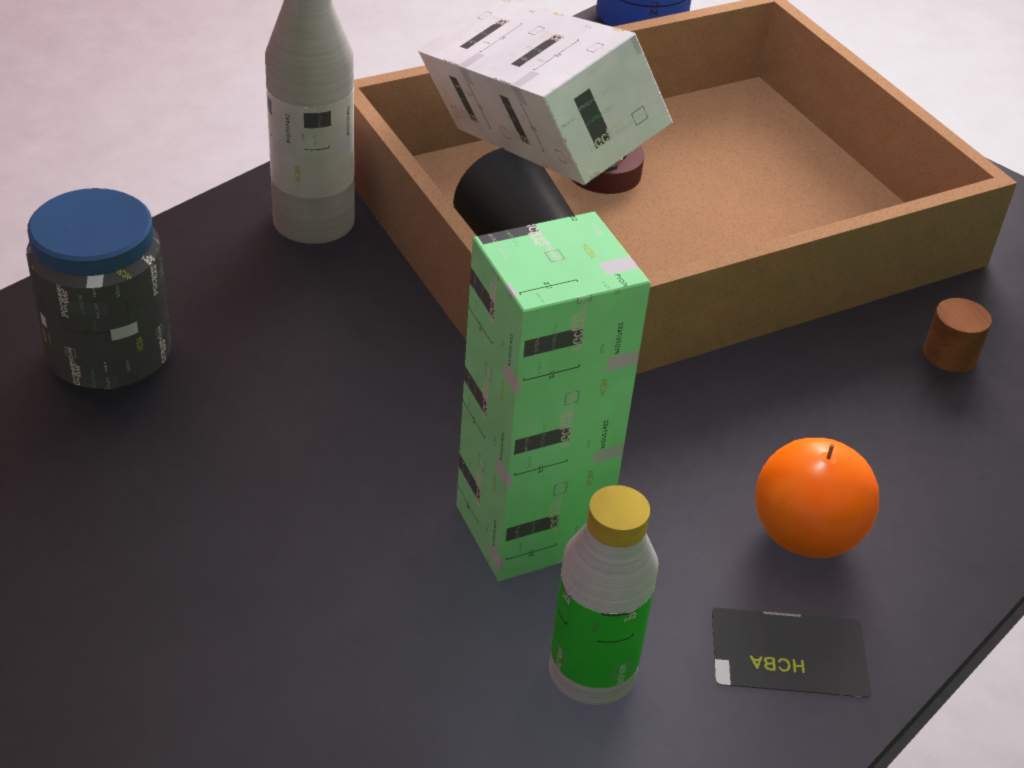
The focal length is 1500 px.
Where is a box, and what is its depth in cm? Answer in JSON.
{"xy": [548, 87], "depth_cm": 94.0}
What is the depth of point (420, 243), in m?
1.052
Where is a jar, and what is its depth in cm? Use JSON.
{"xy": [99, 288], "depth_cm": 90.4}
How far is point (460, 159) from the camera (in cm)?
118.1
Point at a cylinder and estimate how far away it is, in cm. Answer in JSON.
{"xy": [957, 334], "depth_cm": 101.3}
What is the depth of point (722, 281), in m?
0.991
